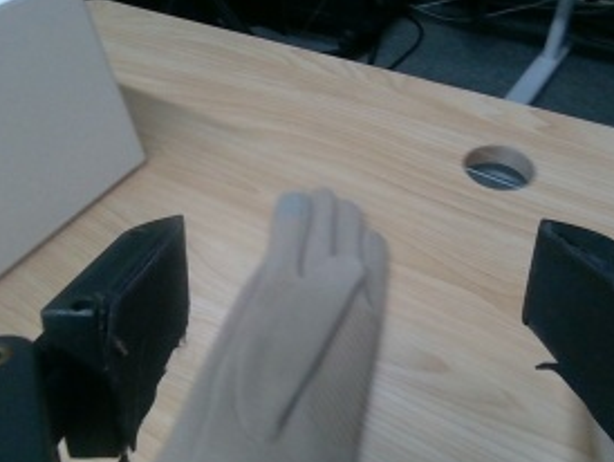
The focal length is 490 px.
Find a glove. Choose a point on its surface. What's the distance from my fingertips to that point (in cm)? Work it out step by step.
Where the fingertips would meet: pixel (346, 254), depth: about 11.2 cm
Glove: pixel (267, 429), depth: about 23.6 cm
Forward = object depth - fingertip depth = 23.6 - 11.2 = 12.4 cm
Right of the fingertips: about -2.8 cm
Down from the fingertips: about 9.2 cm
Straight-line distance = sqrt(forward^2 + right^2 + down^2) = sqrt(12.4^2 + (-2.8)^2 + 9.2^2) = 15.7 cm
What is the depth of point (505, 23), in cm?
177.5
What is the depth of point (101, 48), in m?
0.312
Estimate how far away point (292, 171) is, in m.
0.363
